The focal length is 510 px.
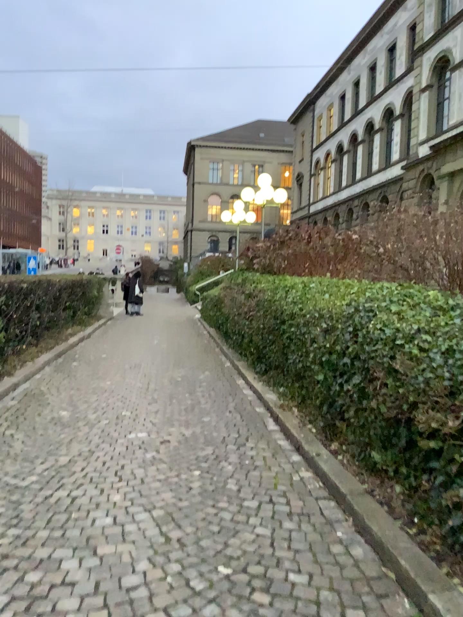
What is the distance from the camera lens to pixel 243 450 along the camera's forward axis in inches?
163

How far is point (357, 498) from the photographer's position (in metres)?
3.16

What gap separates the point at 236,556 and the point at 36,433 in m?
2.67

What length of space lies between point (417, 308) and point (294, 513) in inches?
67.9

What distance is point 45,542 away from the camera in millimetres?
2691

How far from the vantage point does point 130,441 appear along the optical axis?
433cm

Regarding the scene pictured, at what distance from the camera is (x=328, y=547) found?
271 cm

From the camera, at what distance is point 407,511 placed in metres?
2.87

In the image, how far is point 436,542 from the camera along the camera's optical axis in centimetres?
257

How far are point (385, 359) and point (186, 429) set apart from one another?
2.02 m

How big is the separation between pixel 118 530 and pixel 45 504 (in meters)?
0.61

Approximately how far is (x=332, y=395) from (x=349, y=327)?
0.59 metres

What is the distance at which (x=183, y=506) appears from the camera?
3.13m

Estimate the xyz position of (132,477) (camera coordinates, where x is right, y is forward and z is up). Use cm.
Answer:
(-69, 357, -123)

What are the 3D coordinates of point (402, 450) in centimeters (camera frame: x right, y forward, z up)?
(105, 311, -91)

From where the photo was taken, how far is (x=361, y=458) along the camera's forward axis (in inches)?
140

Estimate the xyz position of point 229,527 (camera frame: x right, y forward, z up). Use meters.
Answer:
(-0.01, 2.88, -1.28)
